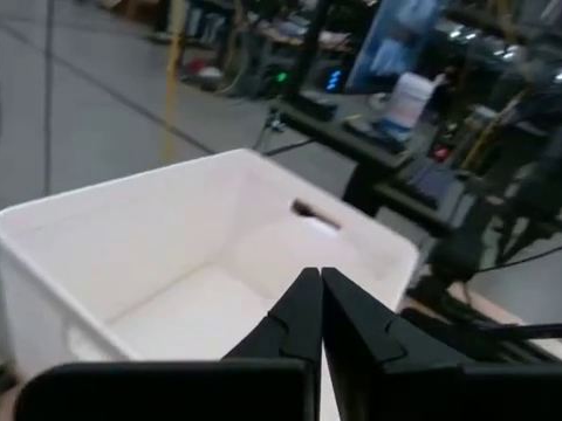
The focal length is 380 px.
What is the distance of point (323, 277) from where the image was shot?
0.321 ft

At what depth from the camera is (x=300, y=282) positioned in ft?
0.31

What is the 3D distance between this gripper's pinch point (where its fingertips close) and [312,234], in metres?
0.46

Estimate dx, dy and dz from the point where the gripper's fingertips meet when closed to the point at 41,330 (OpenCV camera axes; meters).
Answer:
(-0.201, 0.076, 0.190)

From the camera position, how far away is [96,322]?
24.3cm

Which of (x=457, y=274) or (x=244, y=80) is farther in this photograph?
(x=244, y=80)

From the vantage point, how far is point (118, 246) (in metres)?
0.43

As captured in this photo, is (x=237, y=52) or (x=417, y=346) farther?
(x=237, y=52)

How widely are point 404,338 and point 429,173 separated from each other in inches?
52.50

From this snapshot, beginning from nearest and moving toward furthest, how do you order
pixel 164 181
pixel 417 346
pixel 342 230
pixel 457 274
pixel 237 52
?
pixel 417 346, pixel 164 181, pixel 342 230, pixel 457 274, pixel 237 52

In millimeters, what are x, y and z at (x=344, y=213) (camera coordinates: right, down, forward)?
(90, 4, 536)

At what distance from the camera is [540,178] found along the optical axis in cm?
49.1

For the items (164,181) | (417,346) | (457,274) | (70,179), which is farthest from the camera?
(70,179)

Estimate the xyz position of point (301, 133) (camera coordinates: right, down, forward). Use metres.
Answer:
(0.067, -0.249, 1.236)

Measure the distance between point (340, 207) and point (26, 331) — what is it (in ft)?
1.27

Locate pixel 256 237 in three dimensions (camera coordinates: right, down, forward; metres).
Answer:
(-0.039, 0.045, 0.615)

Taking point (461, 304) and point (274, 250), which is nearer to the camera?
point (274, 250)

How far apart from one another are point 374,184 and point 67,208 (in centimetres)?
95.2

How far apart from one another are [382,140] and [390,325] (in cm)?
120.6

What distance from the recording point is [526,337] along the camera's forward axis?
72.6cm

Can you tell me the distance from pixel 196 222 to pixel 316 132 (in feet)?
2.39

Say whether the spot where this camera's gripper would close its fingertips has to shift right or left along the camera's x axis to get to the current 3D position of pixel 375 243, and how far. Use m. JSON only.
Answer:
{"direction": "right", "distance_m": 0.120}

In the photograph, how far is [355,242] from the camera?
0.54 m

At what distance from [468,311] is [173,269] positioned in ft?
2.03

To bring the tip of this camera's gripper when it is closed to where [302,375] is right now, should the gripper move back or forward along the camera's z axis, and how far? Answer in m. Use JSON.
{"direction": "back", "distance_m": 0.075}

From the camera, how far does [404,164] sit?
122.3 centimetres

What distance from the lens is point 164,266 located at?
53.8cm
